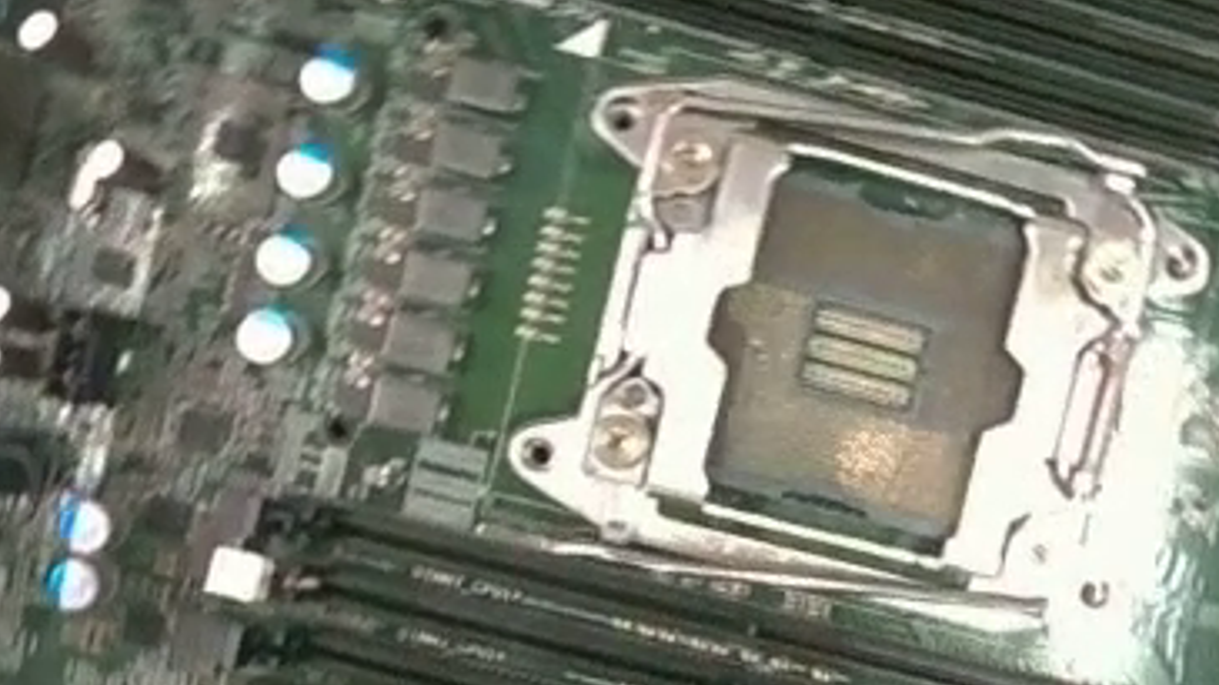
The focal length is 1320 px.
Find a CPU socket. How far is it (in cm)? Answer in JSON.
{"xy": [873, 319], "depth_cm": 21.3}
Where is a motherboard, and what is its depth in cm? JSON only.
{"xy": [679, 292], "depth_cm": 20.6}
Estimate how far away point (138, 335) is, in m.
0.212
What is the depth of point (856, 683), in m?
0.217
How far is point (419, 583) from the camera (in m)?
0.214
